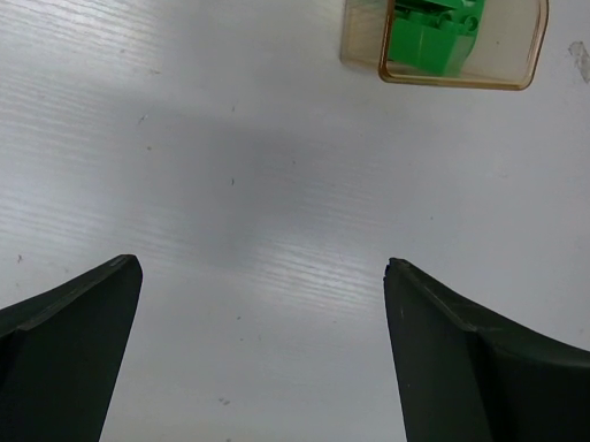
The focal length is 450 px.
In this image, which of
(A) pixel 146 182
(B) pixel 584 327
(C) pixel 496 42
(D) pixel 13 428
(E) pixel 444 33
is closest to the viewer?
(D) pixel 13 428

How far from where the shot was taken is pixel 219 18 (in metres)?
0.235

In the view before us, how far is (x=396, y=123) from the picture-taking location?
0.282m

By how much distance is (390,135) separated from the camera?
0.932 feet

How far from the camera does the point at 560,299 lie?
1.234ft

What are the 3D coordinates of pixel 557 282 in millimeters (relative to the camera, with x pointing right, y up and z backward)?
(209, -49, -368)

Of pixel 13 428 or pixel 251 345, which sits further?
pixel 251 345

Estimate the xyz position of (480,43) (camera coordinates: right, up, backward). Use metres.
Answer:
(0.112, 0.107, -0.276)

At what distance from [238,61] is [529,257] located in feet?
0.856

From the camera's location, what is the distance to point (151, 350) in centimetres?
30.2

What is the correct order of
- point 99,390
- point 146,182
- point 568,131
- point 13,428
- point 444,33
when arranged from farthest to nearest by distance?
1. point 568,131
2. point 146,182
3. point 444,33
4. point 99,390
5. point 13,428

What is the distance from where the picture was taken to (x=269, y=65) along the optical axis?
0.250 m

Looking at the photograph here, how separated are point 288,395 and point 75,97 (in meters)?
0.255

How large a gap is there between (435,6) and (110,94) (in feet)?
0.552

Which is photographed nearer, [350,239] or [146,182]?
[146,182]

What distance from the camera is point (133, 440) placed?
0.328 meters

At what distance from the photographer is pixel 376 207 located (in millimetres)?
302

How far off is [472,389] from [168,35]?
0.220 metres

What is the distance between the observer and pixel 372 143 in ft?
0.929

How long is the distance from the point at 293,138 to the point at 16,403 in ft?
0.698

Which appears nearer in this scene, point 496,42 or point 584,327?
point 496,42

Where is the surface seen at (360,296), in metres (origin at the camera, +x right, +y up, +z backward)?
(0.047, -0.054, -0.326)

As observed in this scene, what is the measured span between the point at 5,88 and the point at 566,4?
325 mm
